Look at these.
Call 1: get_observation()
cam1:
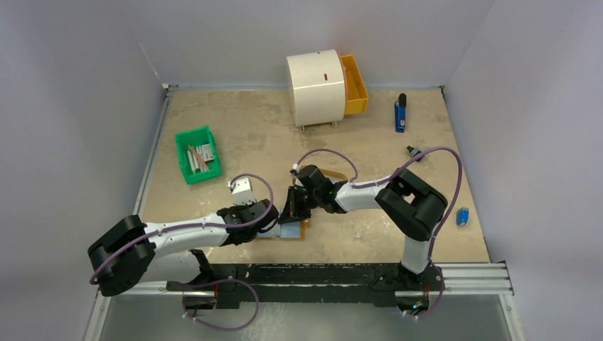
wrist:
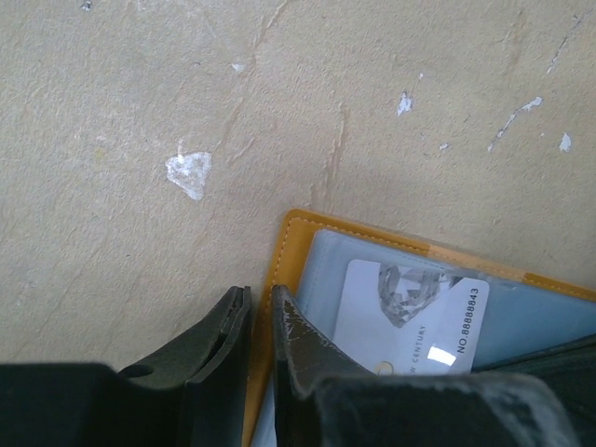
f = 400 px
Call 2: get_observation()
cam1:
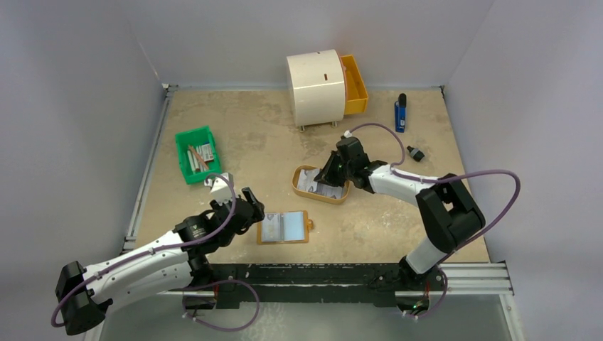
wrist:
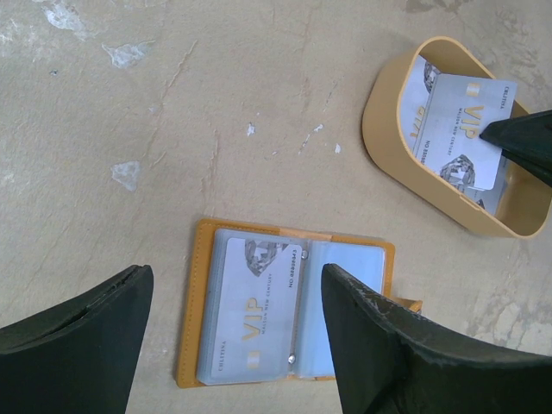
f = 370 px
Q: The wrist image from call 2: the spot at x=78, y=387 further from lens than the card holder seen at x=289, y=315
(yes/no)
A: no
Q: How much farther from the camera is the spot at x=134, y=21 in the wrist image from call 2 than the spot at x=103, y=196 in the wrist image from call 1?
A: 2.9 inches
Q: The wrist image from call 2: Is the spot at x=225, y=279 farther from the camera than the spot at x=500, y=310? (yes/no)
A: no
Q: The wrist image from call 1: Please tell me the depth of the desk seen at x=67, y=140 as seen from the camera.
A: 5.4 inches
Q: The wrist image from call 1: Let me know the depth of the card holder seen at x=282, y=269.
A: 6.0 inches
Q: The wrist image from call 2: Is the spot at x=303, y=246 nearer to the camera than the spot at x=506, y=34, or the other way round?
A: the spot at x=303, y=246
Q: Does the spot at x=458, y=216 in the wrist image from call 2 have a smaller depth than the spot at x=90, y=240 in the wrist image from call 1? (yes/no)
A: no
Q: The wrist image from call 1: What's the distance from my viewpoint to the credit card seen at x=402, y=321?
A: 6.1 inches
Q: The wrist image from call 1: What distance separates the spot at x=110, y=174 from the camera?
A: 5.5 inches
